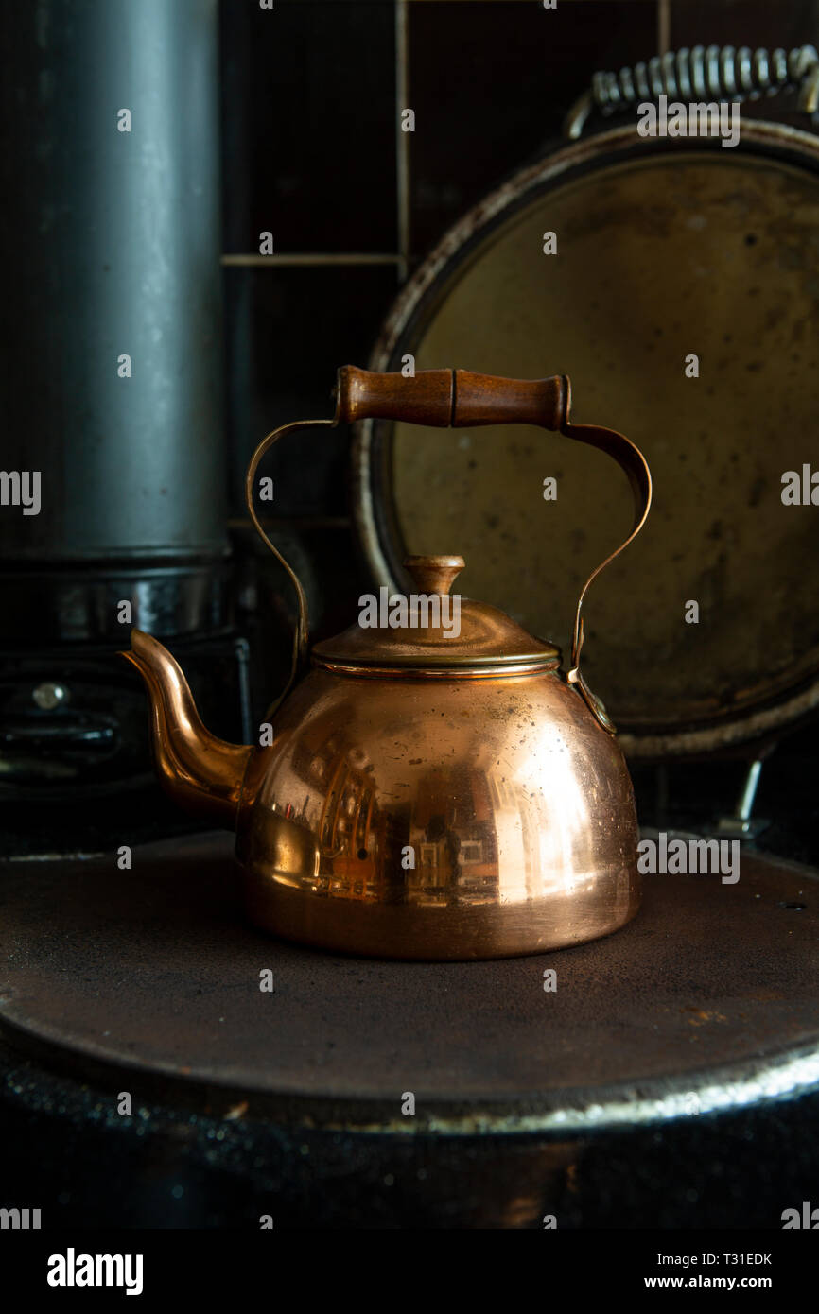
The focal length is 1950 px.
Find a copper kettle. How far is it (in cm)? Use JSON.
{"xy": [424, 744], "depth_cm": 77.3}
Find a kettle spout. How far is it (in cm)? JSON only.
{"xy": [188, 740], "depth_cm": 84.6}
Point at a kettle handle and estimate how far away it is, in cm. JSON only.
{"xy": [461, 413], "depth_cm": 81.5}
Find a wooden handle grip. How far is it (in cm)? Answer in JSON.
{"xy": [451, 397], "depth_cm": 81.2}
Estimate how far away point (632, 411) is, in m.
1.075
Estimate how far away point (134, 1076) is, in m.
0.693
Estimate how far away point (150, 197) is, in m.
0.995
